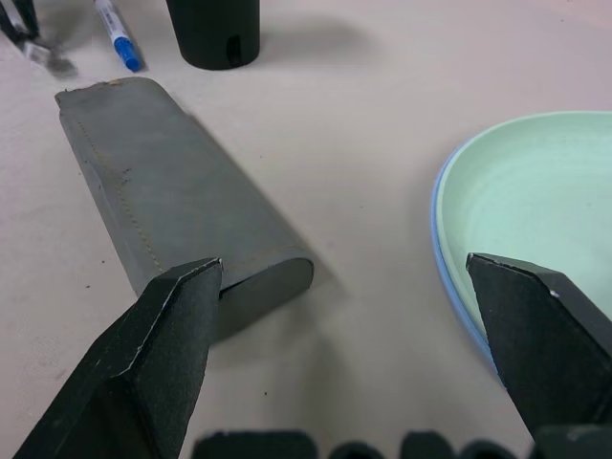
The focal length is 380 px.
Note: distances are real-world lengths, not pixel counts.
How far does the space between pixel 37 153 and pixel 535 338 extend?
234 millimetres

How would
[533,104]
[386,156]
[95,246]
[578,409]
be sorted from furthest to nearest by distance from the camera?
[533,104]
[386,156]
[95,246]
[578,409]

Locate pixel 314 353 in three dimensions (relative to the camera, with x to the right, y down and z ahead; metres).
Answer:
(0.005, 0.043, 0.130)

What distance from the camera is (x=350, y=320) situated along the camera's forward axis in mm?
139

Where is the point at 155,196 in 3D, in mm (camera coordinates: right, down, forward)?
(-55, -12, 142)

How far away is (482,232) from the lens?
0.532ft

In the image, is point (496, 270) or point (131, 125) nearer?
point (496, 270)

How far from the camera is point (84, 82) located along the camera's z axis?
0.806 feet

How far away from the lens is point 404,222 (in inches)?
6.75

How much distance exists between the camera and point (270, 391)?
12.3cm

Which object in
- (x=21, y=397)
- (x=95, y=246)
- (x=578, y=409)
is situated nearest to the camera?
(x=578, y=409)

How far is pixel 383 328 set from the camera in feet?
0.454

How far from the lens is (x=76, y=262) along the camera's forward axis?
15.6 centimetres

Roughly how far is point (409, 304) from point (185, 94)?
0.614 ft

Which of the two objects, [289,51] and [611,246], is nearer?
[611,246]

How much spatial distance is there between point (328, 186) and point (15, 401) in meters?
0.145

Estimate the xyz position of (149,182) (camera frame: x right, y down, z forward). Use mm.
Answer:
(-59, -18, 147)

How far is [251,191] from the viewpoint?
5.86 inches

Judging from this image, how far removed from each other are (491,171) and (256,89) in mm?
150

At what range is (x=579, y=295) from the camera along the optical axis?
0.069 m

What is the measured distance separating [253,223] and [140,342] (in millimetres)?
77

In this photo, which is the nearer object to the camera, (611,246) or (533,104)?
(611,246)

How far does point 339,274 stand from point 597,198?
0.465 ft
